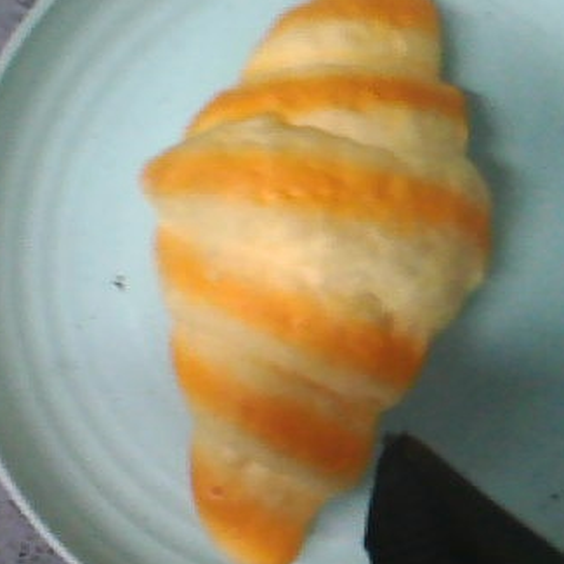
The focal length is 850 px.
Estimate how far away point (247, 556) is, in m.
0.20
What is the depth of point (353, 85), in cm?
19.0
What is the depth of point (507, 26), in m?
0.21
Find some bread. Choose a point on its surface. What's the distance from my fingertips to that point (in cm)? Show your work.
Where the fingertips would meet: at (183, 504), depth ~ 11.7 cm
Bread: at (320, 196), depth ~ 18.5 cm
Ahead = object depth - fingertip depth = 18.5 - 11.7 = 6.8 cm
Right of the fingertips ~ 3.0 cm
Down from the fingertips ~ -4.8 cm
Distance = sqrt(ahead**2 + right**2 + down**2) = sqrt(6.8**2 + 3.0**2 + (-4.8)**2) = 8.8 cm
